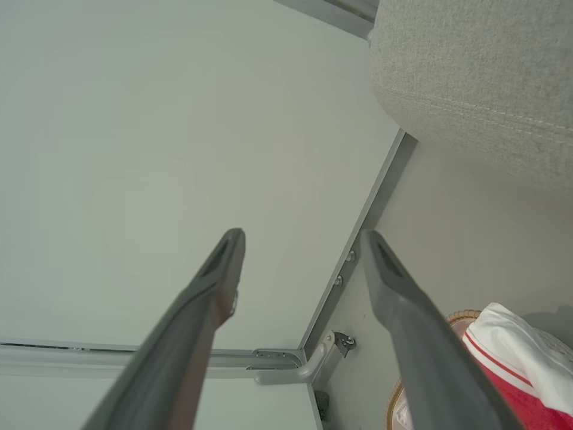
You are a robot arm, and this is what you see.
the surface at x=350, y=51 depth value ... 633 mm.
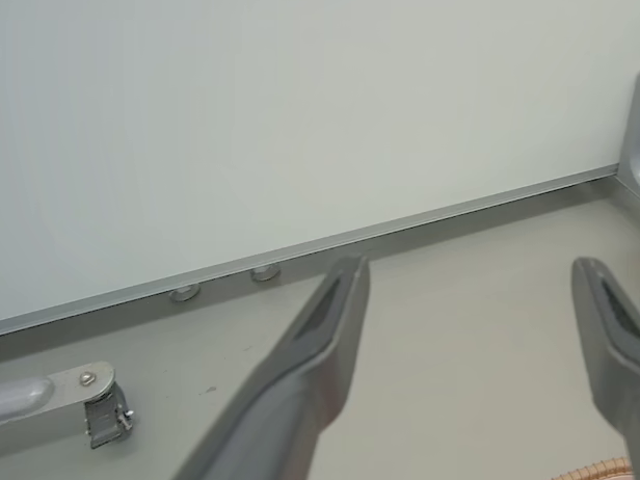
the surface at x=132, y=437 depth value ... 653 mm.
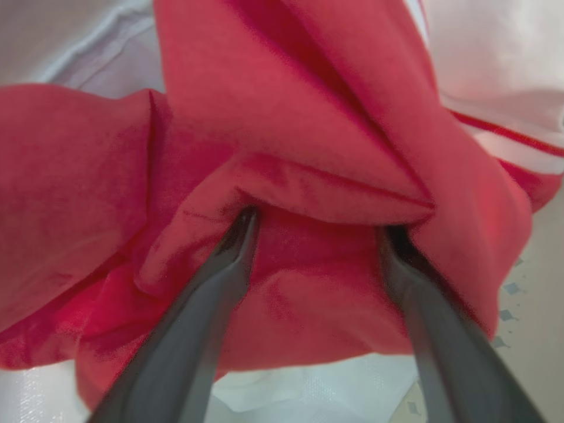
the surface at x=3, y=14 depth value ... 106 mm.
